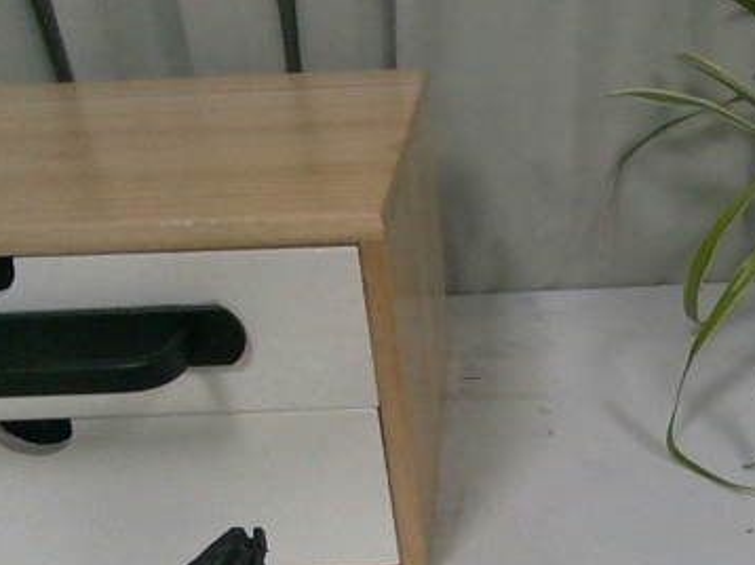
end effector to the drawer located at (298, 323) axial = 23.0 centimetres.
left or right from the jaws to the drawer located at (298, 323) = Left.
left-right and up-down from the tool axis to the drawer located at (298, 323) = 9.2 centimetres left; 9.8 centimetres down.
